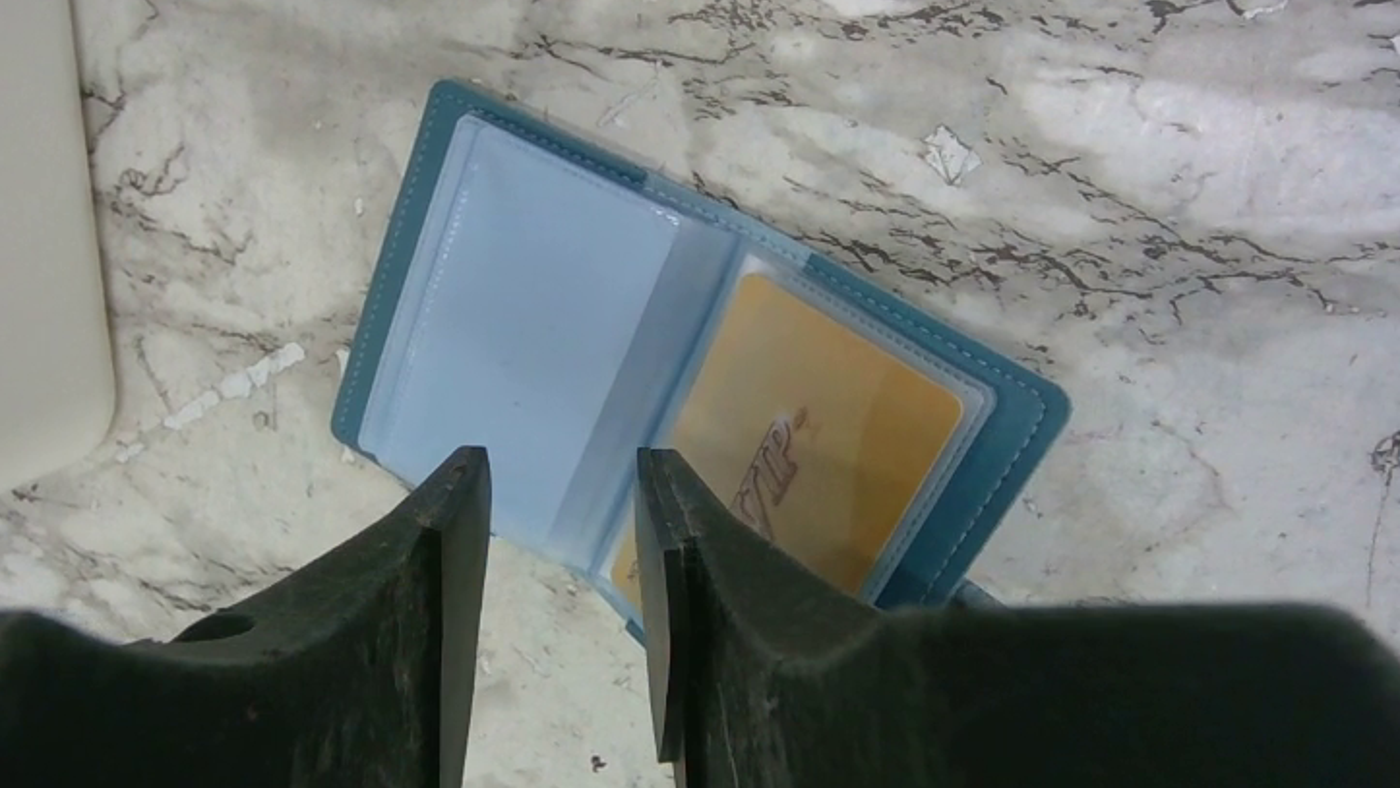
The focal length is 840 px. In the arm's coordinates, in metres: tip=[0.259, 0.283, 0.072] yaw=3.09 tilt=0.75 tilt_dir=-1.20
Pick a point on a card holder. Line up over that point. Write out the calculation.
Card holder: pixel (564, 268)
Where the gripper would land: (644, 398)
Error right in the image: about -0.018 m
Error up in the image: about 0.030 m
Image right, in the arm's axes = (cos(yaw), sin(yaw)) = (cos(3.09), sin(3.09)) = (-0.999, 0.052)
Image up, in the arm's axes = (-sin(yaw), cos(yaw)) = (-0.052, -0.999)
Move = error right * image right + error up * image up = -0.018 * (-0.999, 0.052) + 0.030 * (-0.052, -0.999) = (0.016, -0.031) m
Goal = tip + move = (0.259, 0.283) + (0.016, -0.031) = (0.275, 0.252) m
Distance to move = sqrt(0.016^2 + (-0.031)^2) = 0.035 m
Lined up to begin with (within 0.02 m)? 0.035 >= 0.02, so no
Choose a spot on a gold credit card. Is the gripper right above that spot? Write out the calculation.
Gold credit card: pixel (816, 423)
Where the gripper would land: (644, 398)
Error right in the image: about 0.040 m
Error up in the image: about 0.002 m
Image right, in the arm's axes = (cos(yaw), sin(yaw)) = (cos(3.09), sin(3.09)) = (-0.999, 0.052)
Image up, in the arm's axes = (-sin(yaw), cos(yaw)) = (-0.052, -0.999)
Move = error right * image right + error up * image up = 0.040 * (-0.999, 0.052) + 0.002 * (-0.052, -0.999) = (-0.040, 0.000) m
Goal = tip + move = (0.259, 0.283) + (-0.040, 0.000) = (0.219, 0.283) m
Distance to move = sqrt((-0.040)^2 + 0.000^2) = 0.040 m
Lined up (within 0.02 m)? 0.040 >= 0.02, so no
